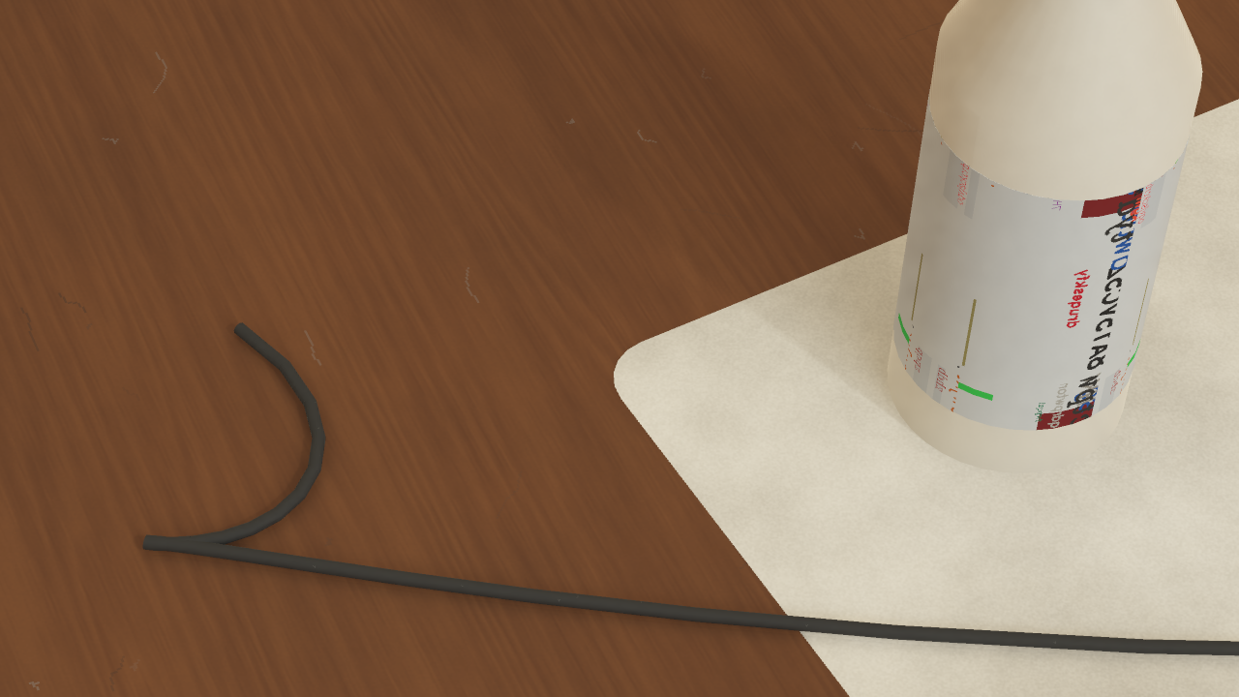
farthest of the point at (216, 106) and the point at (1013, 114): point at (216, 106)
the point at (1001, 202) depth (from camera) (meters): 0.650
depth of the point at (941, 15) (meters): 0.815
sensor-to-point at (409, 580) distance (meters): 0.678
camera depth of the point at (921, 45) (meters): 0.807
